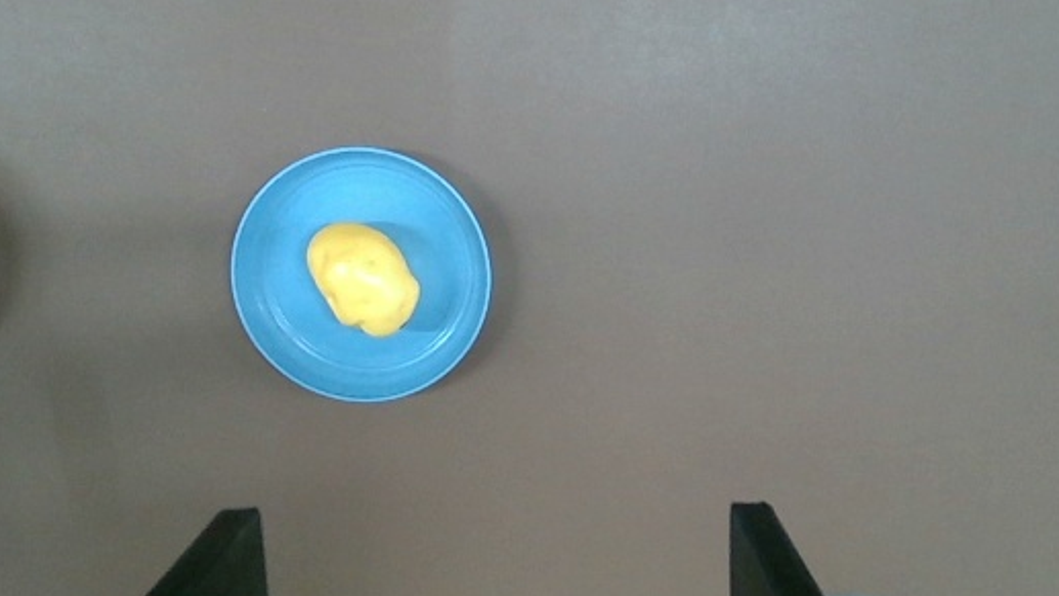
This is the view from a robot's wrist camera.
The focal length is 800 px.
[request] How far from the camera would you say the blue plate at (377, 187) is?
[reply] 60.8 centimeters
[request] Can you tell whether the blue plate at (377, 187) is broader than 13 centimeters?
[reply] yes
[request] Do you know how wide the yellow potato at (365, 279) is?
[reply] 6.4 centimeters
